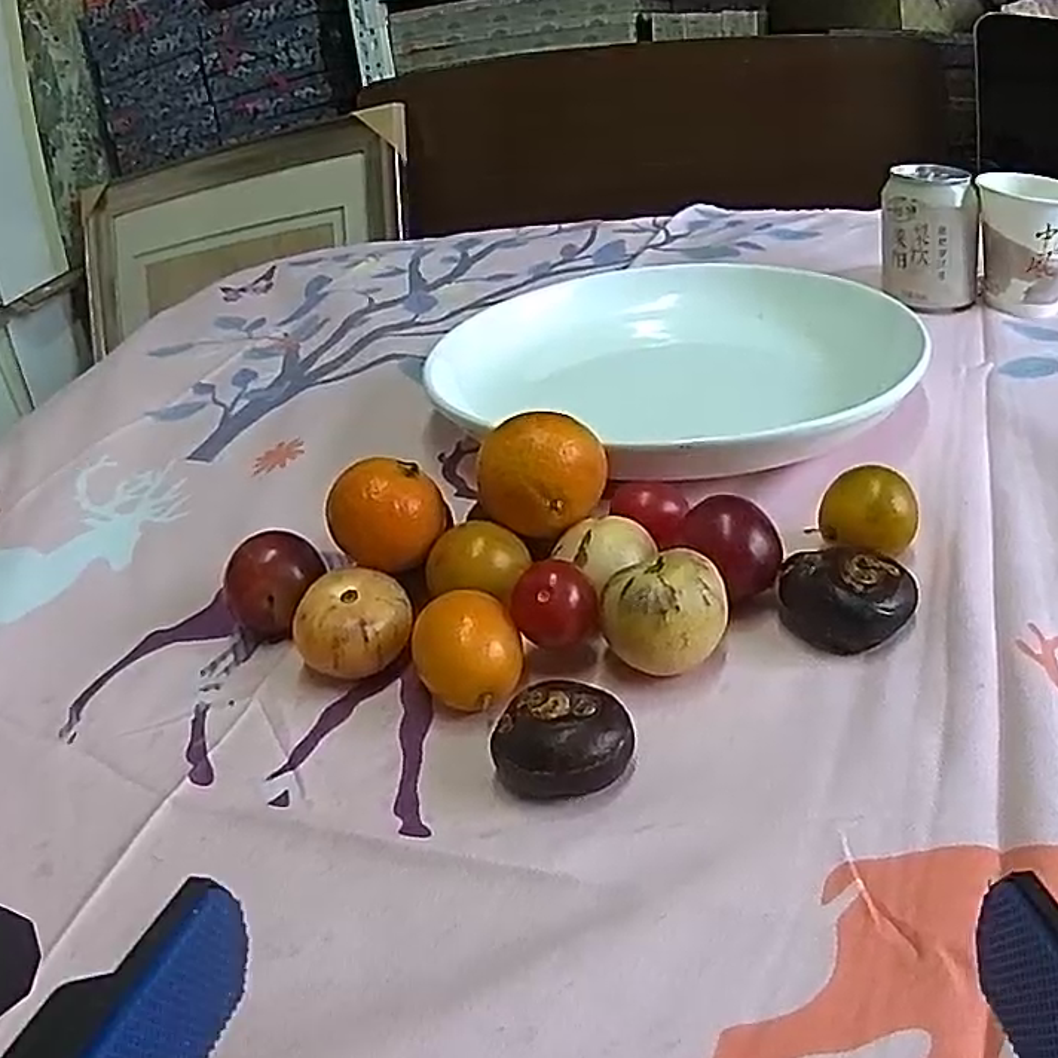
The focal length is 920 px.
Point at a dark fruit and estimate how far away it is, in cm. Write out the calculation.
Location: (563, 737)
Endpoints: (490, 748), (633, 728)
Span in pixels = √((633 - 490)² + (748 - 728)²) = 144 px
Real span ≈ 4.2 cm
Distance from the camera = focal length × real span / span in pixels = 920 × 4.2 / 144 = 26.8 cm
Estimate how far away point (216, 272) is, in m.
1.366
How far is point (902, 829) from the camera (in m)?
0.238
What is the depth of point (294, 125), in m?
1.354
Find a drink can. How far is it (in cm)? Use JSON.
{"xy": [926, 199], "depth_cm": 50.3}
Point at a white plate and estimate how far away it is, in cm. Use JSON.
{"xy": [696, 367], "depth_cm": 48.3}
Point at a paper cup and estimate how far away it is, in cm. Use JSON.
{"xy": [1026, 213], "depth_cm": 47.8}
